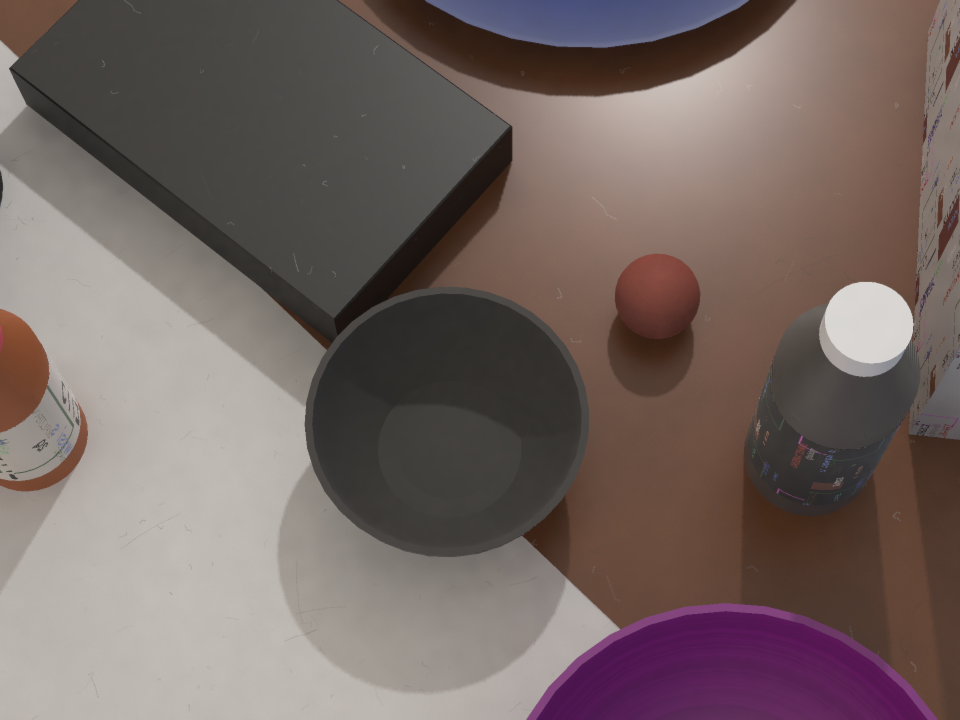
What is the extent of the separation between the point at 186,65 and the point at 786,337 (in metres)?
0.292

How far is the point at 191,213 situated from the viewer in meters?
0.803

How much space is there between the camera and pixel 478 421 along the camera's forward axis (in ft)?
2.606

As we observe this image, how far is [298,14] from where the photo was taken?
2.725 ft

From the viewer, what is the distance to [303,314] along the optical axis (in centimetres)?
80.6

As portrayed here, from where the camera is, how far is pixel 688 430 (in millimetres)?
796

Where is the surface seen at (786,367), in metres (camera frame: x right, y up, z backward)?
(0.110, -0.003, -0.691)

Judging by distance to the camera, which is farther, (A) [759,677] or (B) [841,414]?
(A) [759,677]

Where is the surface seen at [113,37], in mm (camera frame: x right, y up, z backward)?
(-158, 139, -828)

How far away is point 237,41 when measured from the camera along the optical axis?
82.6cm

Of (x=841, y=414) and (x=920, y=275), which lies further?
(x=920, y=275)

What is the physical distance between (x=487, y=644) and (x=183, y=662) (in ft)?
0.397

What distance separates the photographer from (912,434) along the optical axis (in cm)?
79.3

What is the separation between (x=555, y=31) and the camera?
2.765 ft

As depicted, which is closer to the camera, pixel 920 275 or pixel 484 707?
pixel 484 707

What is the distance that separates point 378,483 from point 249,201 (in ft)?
0.424

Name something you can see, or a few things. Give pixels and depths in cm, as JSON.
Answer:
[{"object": "bowl", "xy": [447, 421], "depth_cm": 79.5}, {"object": "box", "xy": [273, 137], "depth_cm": 80.9}]

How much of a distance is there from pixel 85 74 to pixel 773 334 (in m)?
0.313
